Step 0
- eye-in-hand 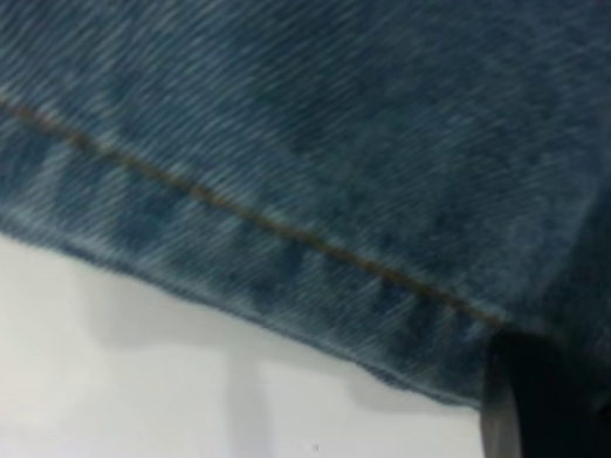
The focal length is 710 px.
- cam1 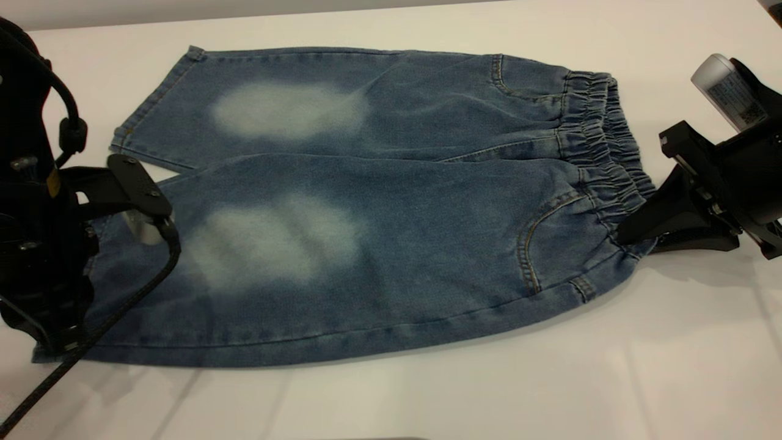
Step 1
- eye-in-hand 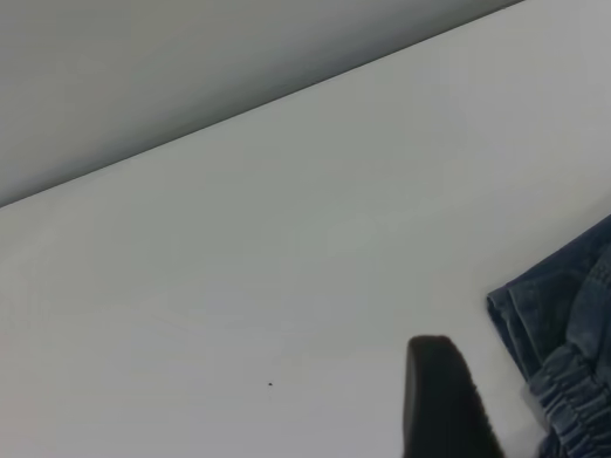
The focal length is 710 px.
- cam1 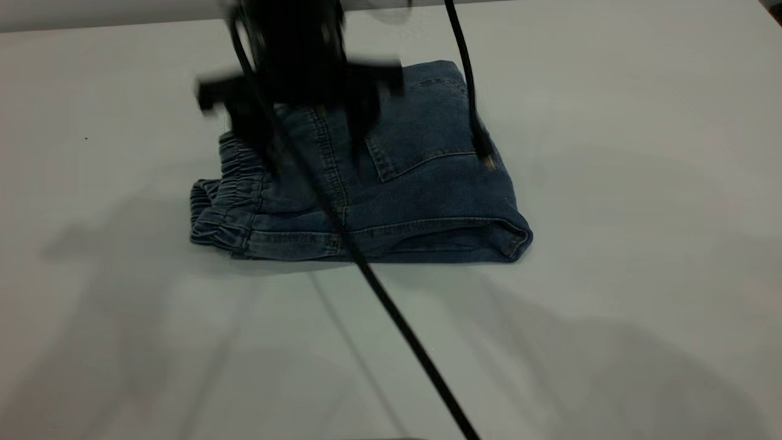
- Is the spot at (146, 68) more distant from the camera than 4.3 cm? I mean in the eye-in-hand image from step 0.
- yes
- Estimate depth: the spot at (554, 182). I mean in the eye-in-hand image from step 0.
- 10.6 cm
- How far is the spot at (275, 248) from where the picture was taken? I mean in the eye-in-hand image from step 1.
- 54.0 cm
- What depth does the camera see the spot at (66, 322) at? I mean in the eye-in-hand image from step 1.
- 59.1 cm
